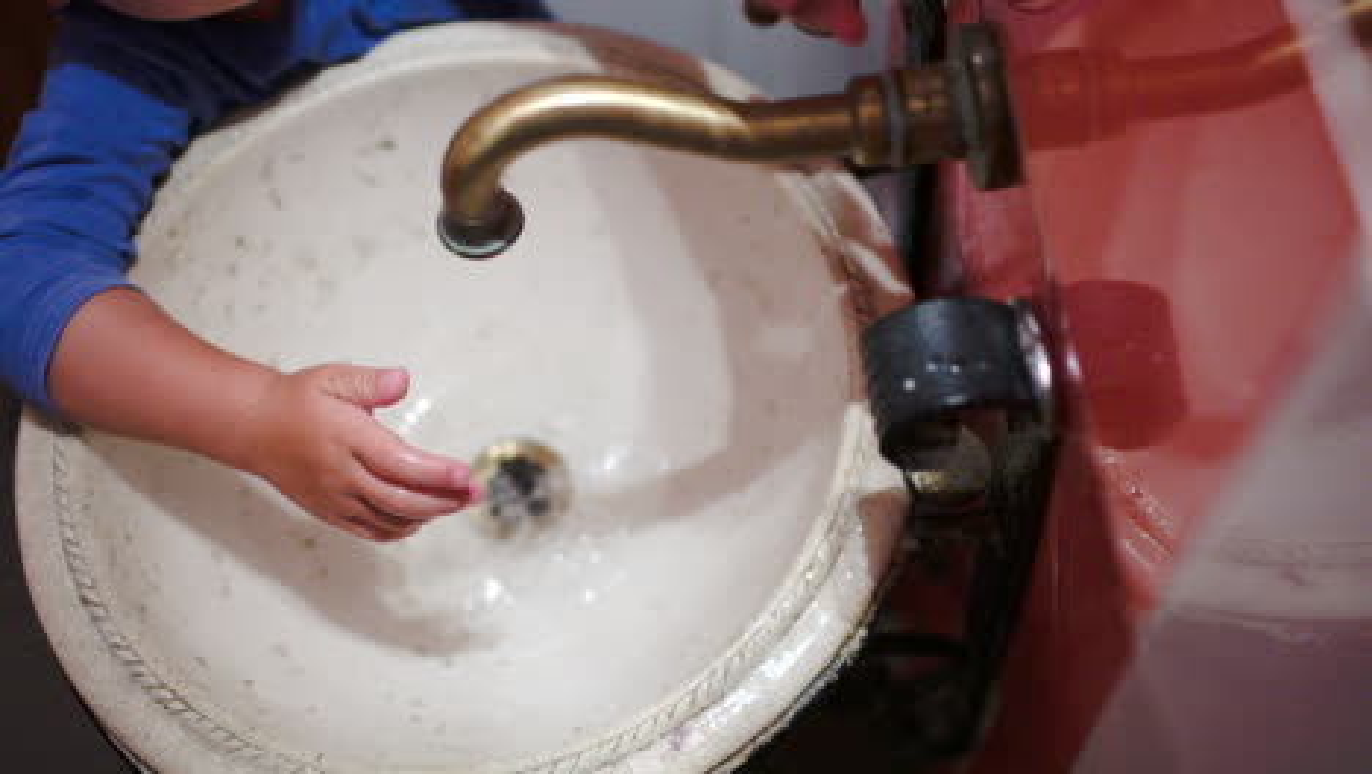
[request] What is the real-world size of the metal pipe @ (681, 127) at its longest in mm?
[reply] 185 mm
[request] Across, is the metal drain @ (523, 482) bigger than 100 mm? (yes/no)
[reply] no
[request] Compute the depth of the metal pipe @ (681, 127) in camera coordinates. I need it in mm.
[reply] 674 mm
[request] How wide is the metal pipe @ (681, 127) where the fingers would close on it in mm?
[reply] 22 mm
